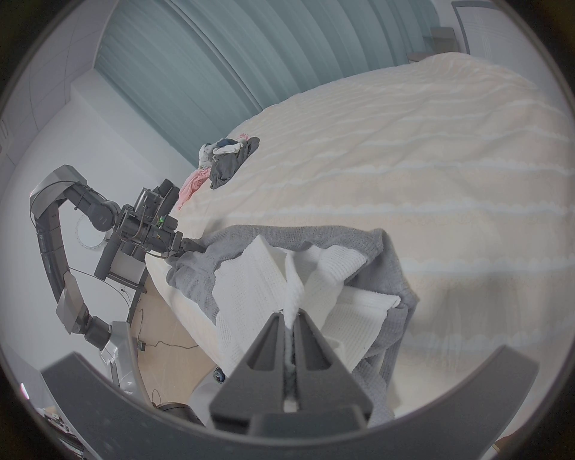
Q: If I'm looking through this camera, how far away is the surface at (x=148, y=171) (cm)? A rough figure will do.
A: 176 cm.
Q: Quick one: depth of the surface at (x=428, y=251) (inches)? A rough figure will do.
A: 5 in.
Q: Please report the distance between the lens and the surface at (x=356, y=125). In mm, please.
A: 326 mm.
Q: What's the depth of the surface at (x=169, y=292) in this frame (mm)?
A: 388 mm.
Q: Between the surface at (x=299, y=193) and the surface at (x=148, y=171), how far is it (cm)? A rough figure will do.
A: 271 cm.
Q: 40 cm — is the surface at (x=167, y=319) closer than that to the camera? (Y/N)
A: N.
